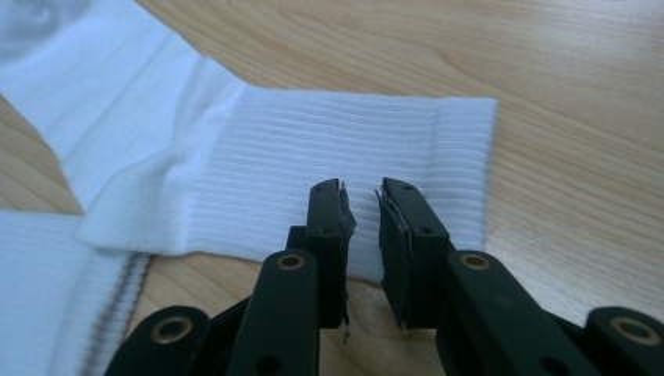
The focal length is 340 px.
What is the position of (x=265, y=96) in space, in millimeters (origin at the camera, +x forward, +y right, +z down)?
(151, -29, -40)

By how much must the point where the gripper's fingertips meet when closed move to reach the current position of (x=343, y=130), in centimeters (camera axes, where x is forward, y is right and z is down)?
(2.4, -0.4, -2.9)

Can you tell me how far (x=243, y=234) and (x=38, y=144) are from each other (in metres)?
0.124

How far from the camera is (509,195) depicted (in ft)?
0.380

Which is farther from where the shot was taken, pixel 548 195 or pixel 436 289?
pixel 548 195

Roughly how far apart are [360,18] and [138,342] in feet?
0.506

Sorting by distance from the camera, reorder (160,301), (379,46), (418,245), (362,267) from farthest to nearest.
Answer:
(379,46)
(160,301)
(362,267)
(418,245)

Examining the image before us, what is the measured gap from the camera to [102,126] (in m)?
0.163

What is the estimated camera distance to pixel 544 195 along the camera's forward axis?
0.373 ft

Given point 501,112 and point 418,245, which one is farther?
point 501,112

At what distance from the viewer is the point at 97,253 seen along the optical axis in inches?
5.36

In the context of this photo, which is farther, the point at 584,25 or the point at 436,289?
the point at 584,25

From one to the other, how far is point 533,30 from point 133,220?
0.180 metres

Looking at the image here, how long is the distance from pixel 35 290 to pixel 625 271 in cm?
21.0

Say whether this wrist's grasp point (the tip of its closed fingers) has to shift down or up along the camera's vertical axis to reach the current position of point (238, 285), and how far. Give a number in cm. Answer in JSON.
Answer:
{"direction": "down", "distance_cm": 2.8}

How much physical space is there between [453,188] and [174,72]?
0.464ft

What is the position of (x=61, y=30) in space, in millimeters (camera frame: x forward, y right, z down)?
(198, -158, -92)

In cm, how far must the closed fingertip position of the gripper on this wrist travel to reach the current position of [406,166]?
2.7

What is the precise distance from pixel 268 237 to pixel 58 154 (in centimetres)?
11.9

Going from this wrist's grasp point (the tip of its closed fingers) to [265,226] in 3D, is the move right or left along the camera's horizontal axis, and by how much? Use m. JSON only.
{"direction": "left", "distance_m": 0.033}

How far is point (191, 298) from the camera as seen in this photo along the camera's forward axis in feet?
0.401

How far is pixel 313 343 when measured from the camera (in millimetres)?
50

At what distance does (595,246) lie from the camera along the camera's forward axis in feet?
0.344

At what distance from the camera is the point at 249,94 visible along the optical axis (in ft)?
0.501

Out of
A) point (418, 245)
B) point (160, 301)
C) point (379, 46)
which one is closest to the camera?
point (418, 245)

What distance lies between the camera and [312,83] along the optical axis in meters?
0.149

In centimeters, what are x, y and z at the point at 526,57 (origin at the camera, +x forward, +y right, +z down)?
(13.5, 7.8, -5.2)
